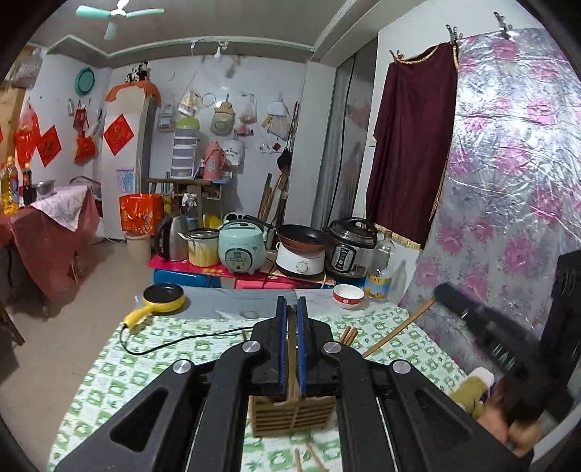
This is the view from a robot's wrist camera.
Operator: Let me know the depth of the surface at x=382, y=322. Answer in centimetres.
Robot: 70.5 centimetres.
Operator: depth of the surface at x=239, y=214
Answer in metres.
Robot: I'd estimate 2.489 metres.
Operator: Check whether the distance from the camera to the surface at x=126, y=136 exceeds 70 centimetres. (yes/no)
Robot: Yes.
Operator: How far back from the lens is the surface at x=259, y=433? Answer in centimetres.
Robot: I'd say 28.7 centimetres.
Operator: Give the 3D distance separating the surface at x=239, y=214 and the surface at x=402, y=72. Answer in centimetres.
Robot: approx 213.7 centimetres
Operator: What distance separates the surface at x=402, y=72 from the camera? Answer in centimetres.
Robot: The depth is 80.0 centimetres.
